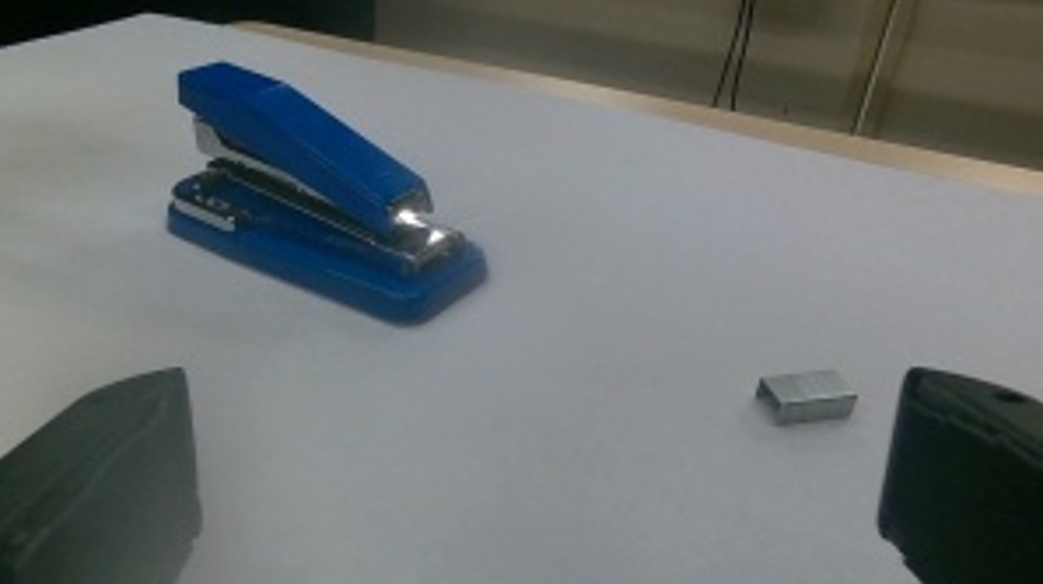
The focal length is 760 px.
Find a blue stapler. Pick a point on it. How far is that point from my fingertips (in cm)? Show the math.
Where the fingertips would meet: pixel (528, 393), depth ≈ 11.2 cm
Blue stapler: pixel (302, 204), depth ≈ 27.8 cm
Forward = object depth - fingertip depth = 27.8 - 11.2 = 16.6 cm
Right of the fingertips ≈ -6.9 cm
Down from the fingertips ≈ -5.9 cm
Distance = sqrt(forward^2 + right^2 + down^2) = sqrt(16.6^2 + (-6.9)^2 + (-5.9)^2) = 18.9 cm
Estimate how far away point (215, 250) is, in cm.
29.1
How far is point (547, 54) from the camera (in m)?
1.52
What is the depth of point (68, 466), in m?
0.07
